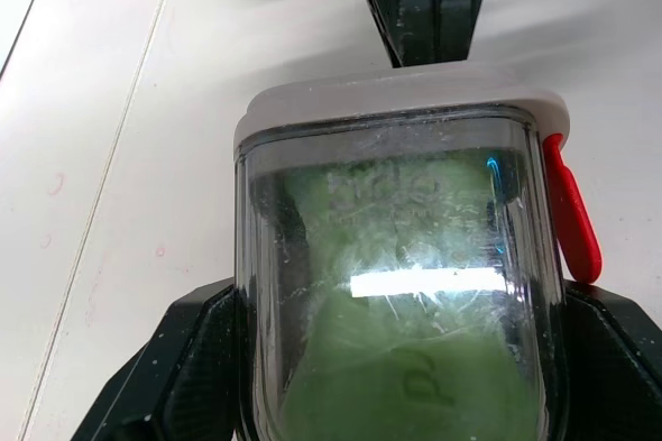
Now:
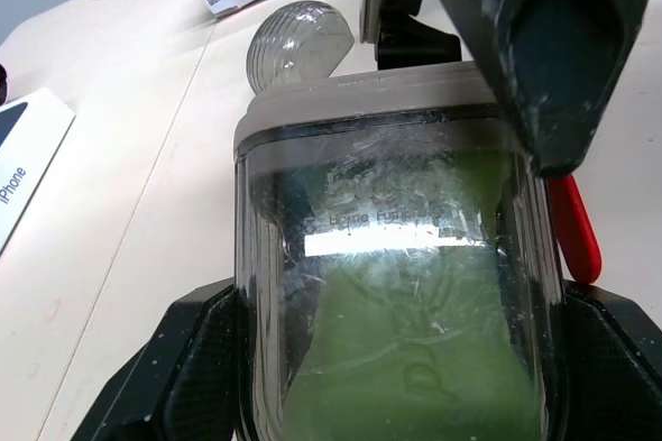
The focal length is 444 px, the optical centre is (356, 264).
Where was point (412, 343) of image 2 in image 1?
moved
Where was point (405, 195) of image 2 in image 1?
moved
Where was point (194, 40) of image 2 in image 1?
out of view
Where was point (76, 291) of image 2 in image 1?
[75, 158]
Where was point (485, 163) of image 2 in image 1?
moved
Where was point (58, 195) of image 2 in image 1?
[27, 68]
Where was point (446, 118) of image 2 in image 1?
moved
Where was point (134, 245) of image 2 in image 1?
[135, 109]
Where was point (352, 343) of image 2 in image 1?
moved
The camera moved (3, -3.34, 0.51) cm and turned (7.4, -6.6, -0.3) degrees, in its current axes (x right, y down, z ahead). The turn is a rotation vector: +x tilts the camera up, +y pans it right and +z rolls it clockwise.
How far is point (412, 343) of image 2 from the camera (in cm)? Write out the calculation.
Same point in image 1: it moved, so can't triangulate
Depth by eye ≈ 7.4 cm
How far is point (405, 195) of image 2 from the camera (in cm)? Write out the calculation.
Same point in image 1: it moved, so can't triangulate
Depth by eye ≈ 7.8 cm
